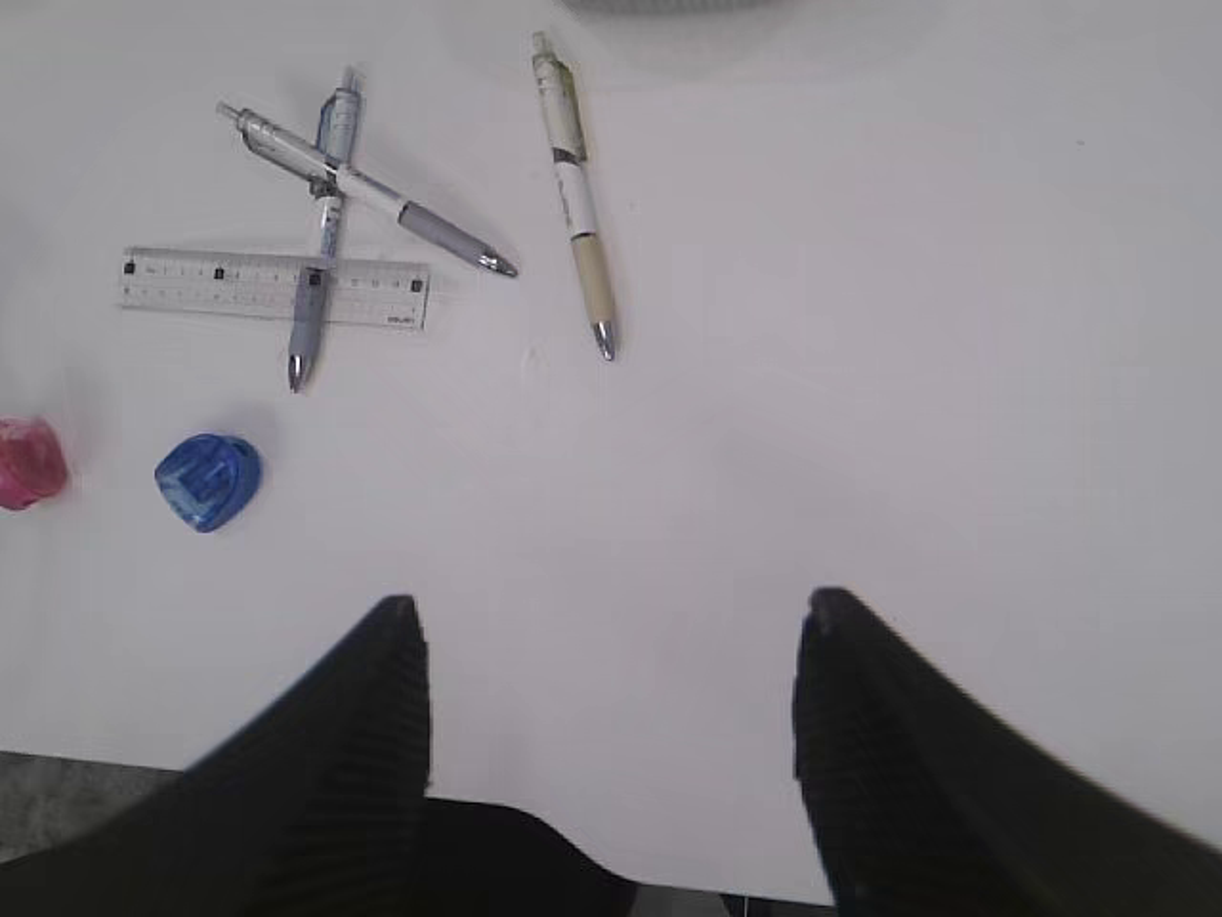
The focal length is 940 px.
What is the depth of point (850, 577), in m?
0.382
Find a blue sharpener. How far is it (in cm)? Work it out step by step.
Location: (207, 480)
Endpoints: (174, 512), (246, 441)
Size in the image = √((246 - 174)² + (512 - 441)²) = 101 px
Physical size ≈ 4.3 cm
Distance from the camera = focal length × physical size / size in the image = 940 × 4.3 / 101 = 40.0 cm
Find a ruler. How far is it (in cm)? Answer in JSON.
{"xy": [273, 287], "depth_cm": 43.0}
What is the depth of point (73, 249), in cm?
45.4
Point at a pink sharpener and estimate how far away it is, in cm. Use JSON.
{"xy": [29, 465], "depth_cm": 42.5}
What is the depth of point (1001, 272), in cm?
38.1
